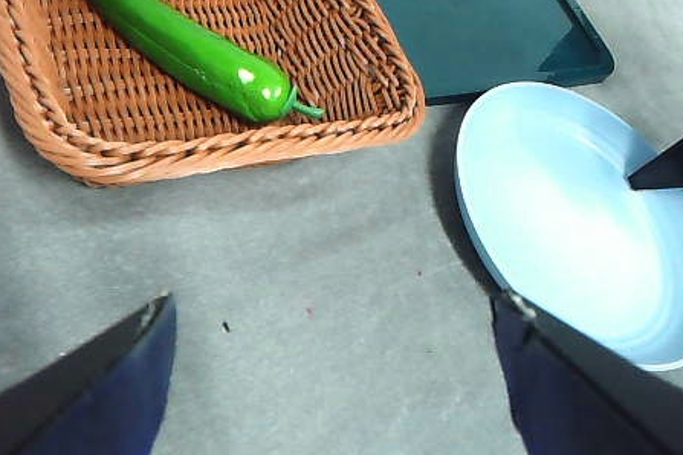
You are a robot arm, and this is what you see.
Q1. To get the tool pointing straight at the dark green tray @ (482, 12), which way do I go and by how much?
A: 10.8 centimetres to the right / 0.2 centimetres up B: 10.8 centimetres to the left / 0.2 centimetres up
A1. A

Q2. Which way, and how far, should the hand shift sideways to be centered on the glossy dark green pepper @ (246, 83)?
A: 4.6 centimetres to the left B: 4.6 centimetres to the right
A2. A

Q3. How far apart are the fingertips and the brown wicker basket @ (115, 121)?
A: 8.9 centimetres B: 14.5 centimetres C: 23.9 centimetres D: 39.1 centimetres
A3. C

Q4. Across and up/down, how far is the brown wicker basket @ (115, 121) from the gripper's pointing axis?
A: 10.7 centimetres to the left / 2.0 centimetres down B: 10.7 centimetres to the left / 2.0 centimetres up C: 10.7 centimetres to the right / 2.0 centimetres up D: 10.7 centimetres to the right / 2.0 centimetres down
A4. A

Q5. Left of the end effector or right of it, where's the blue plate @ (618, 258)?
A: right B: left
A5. A

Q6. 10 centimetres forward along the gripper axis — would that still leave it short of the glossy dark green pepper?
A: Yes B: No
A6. A

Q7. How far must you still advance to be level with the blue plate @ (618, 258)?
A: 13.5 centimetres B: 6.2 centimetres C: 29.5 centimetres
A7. C

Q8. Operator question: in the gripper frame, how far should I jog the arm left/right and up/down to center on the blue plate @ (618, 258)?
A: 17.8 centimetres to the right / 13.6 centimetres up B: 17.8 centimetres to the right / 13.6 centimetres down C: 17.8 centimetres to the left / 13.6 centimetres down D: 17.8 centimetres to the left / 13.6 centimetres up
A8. B

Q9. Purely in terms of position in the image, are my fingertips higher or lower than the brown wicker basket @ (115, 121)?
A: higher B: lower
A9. B

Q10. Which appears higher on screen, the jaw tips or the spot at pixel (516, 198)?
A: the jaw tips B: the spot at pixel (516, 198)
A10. B

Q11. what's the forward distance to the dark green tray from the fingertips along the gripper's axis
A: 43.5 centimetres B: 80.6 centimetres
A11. A

